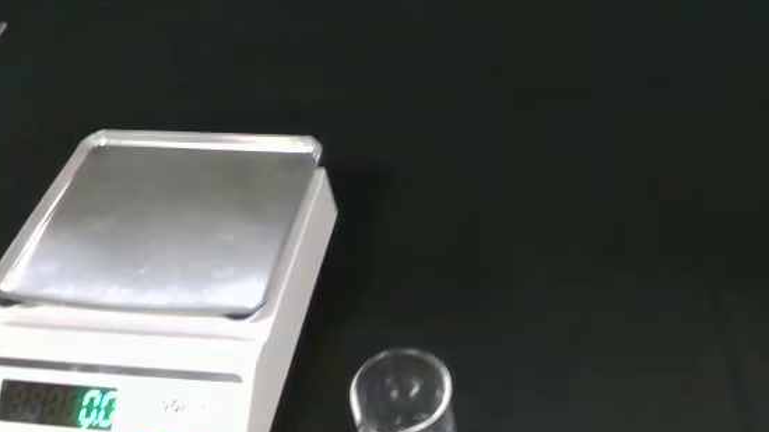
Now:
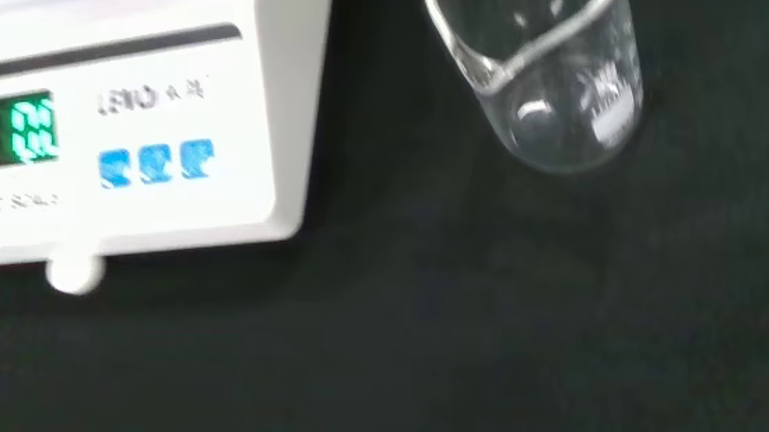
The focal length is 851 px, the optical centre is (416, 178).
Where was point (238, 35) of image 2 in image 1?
[240, 381]
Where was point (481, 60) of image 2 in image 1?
out of view
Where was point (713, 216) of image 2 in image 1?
out of view
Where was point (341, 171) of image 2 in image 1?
out of view
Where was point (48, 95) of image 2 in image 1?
[114, 391]
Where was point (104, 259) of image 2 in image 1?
out of view
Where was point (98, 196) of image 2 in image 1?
out of view
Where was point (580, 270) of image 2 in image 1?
out of view
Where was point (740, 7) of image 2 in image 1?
[516, 422]
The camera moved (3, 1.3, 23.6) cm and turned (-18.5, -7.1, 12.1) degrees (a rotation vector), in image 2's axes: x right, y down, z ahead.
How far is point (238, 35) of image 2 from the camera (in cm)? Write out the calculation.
Same point in image 1: (240, 381)
Lens distortion: small
Without the rotation = (240, 381) rotated by (18.5, 7.1, -12.1) degrees = (367, 123)
Parallax in x = 367 - 238 = 129 px
Pixels from centre = 367 - 416 = -49 px
Depth = (focal length * move right - pixels from centre * move ahead) / parallax = (851 * 3 - (-49) * 23.6) / 129 = (2553 - (-1156.4)) / 129 = 3709.4 / 129 = 28.8 cm
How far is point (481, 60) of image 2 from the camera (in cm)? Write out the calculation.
Same point in image 1: out of view, so can't triangulate
Depth by eye: about 22.7 cm
